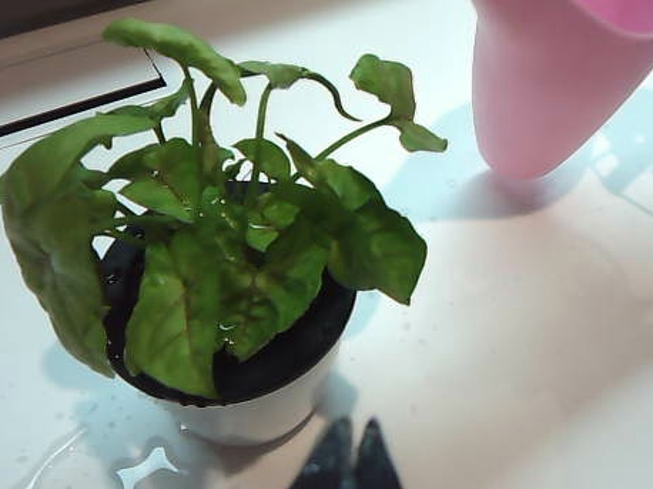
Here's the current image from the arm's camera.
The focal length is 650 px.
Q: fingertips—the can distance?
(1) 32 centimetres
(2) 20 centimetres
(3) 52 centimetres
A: 1
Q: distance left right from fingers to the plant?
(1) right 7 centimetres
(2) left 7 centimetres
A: 2
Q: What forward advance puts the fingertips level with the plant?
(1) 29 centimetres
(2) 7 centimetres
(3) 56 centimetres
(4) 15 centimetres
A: 4
